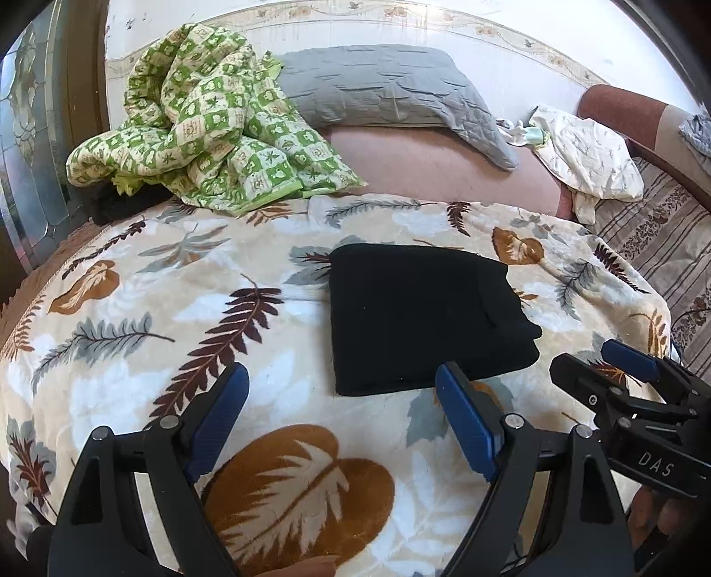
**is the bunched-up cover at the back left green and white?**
yes, it's green and white

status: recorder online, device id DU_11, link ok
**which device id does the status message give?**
DU_11

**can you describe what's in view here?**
a folded black cloth item lies on a cream blanket printed with brown, grey and dark red leaves. behind it are a bunched-up green and white cover, a grey pillow and a pinkish cushion, with some white fabric off to the right. black gripper parts with blue pads show along the bottom and right side.

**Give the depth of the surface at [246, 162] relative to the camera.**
43.0 cm

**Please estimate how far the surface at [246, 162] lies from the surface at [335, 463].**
46.8 cm

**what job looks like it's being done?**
it looks like a black piece of clothing or cloth is being folded on a bed or couch.

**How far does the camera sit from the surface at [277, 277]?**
32.5 cm

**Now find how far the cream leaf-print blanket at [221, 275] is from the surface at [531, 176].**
71.8 cm

